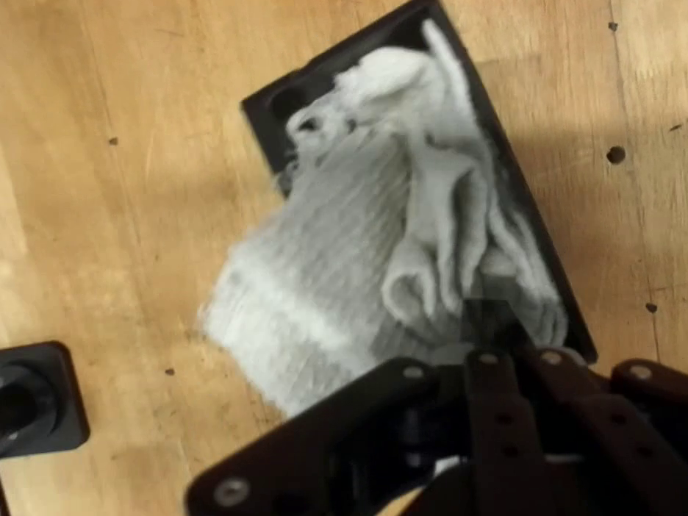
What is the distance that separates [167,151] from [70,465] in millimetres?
234

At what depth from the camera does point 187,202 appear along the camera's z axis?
0.353 metres

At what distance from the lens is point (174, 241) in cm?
35.8

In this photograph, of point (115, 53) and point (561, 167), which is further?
point (115, 53)

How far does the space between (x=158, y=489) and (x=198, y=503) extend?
34.4 centimetres

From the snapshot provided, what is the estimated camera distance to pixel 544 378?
116 mm

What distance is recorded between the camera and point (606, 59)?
0.288m

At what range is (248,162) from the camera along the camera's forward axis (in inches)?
13.40

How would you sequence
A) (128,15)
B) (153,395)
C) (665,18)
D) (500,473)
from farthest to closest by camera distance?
1. (153,395)
2. (128,15)
3. (665,18)
4. (500,473)

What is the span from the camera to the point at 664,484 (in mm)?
75

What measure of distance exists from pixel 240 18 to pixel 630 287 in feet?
0.917

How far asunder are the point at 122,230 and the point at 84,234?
0.090 feet

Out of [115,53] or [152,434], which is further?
[152,434]

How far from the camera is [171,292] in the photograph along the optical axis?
36.3 centimetres

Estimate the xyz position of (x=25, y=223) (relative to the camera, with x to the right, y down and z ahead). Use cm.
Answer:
(-21.1, -2.3, 37.9)

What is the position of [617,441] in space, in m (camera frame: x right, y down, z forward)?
(0.046, 0.031, 0.087)

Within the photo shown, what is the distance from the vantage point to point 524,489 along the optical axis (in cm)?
7.5
